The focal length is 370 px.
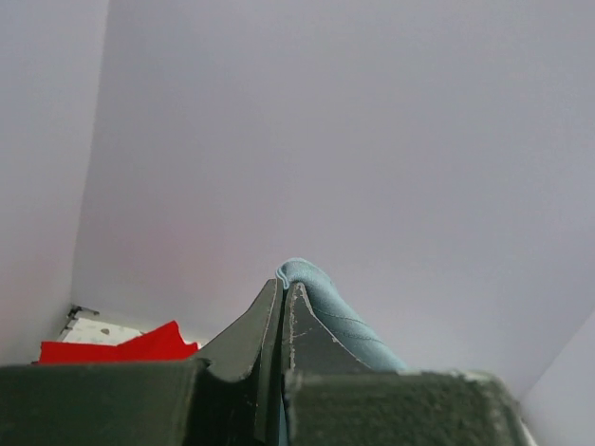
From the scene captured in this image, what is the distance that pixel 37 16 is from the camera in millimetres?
421

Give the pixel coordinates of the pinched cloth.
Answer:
(309,286)

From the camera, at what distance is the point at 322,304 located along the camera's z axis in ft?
0.47

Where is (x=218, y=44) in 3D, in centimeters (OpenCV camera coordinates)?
(-12.9, -29.4, 61.1)

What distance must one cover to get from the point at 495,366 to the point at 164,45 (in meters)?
1.06

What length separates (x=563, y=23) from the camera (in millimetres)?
622

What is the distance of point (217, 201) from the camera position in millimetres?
724

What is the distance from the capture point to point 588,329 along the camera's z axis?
89.5 cm

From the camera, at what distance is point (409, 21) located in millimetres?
610

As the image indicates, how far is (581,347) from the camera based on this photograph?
35.34 inches

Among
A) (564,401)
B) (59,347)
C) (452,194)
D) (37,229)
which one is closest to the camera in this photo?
(37,229)

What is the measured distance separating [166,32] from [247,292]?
51.8cm

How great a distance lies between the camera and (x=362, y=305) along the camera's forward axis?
845mm

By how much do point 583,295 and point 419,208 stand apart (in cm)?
50.3

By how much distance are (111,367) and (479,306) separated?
966mm

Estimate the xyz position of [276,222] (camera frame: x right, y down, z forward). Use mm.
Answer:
(-42, -1, 748)

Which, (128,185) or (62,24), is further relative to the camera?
(128,185)
